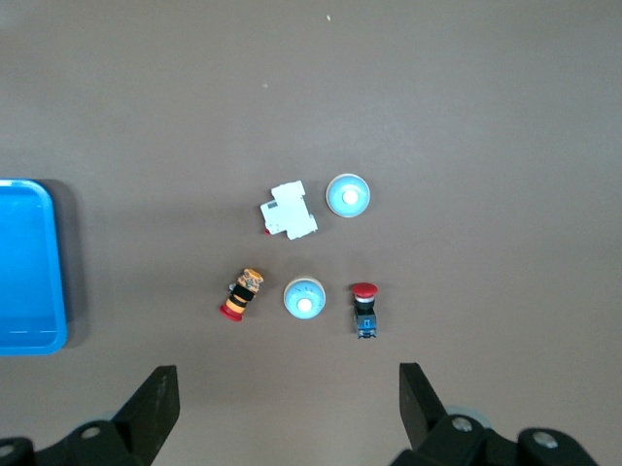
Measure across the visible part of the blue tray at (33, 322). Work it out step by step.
True size ≈ 26.0 cm
Edge pixels: (33, 182), (33, 354)
Size in pixels = 354 - 182 = 172 px
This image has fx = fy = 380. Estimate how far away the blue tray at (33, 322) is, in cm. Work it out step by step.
Distance = focal length * true size / size in pixels = 380 * 26.0 / 172 = 57.4 cm
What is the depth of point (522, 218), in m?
0.57
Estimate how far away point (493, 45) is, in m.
0.53
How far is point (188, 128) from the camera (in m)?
0.54
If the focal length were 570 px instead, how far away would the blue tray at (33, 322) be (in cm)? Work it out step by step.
Distance = focal length * true size / size in pixels = 570 * 26.0 / 172 = 86.2 cm
